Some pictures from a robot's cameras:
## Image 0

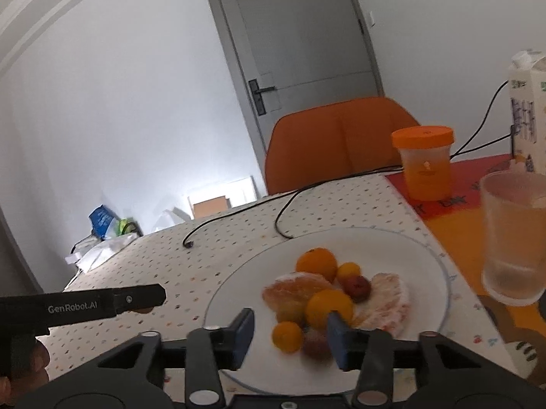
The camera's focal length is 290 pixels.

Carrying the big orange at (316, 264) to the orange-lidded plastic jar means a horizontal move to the right in the frame.
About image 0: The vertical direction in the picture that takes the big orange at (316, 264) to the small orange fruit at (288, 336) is down.
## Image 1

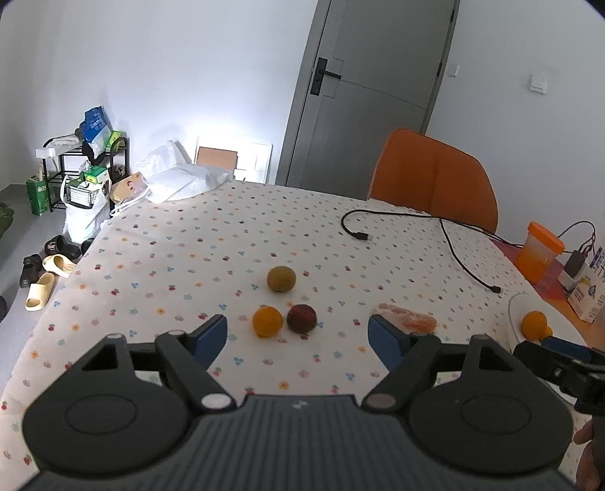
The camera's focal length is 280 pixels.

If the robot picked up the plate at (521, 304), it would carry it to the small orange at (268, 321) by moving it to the left in the frame.
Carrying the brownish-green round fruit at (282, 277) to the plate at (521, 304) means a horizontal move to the right in the frame.
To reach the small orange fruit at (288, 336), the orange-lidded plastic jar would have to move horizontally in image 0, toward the left.
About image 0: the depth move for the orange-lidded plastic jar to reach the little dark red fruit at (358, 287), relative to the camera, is closer
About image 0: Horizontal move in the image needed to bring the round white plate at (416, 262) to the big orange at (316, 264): left.
